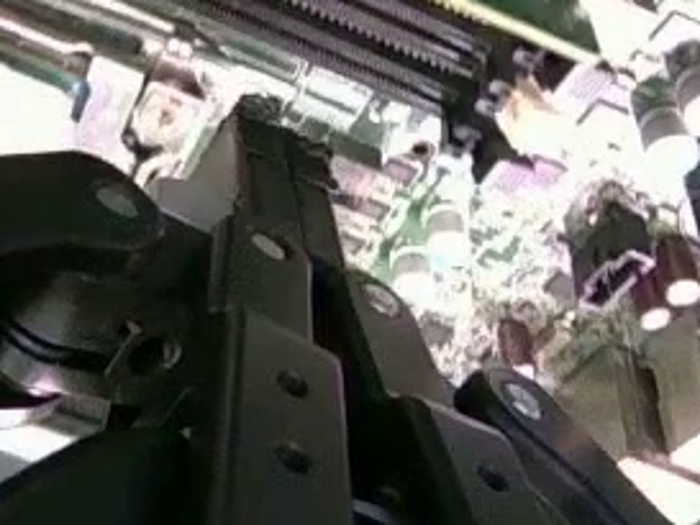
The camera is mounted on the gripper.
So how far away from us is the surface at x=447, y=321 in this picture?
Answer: Around 218mm
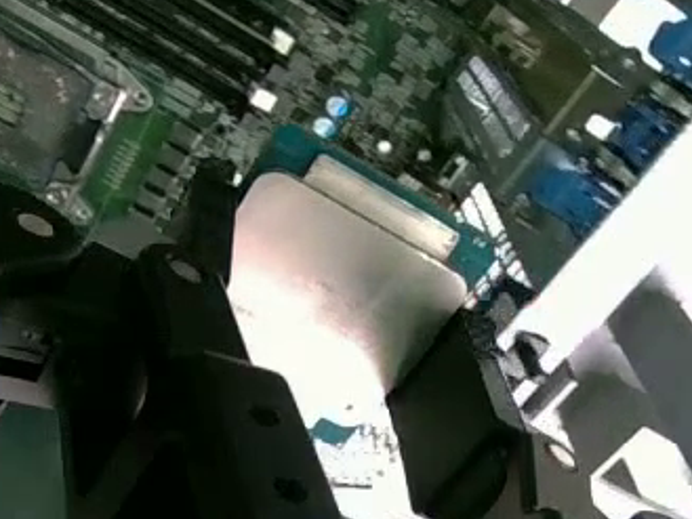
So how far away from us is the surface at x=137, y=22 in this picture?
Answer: Around 307mm
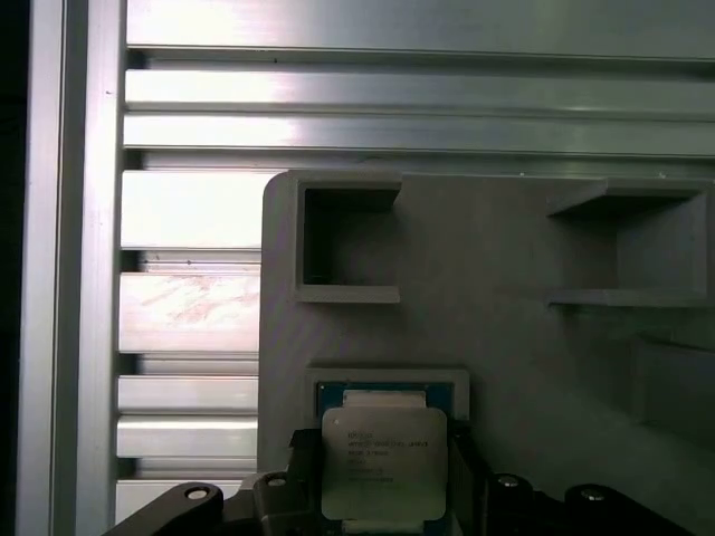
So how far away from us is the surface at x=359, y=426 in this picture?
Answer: Around 149mm
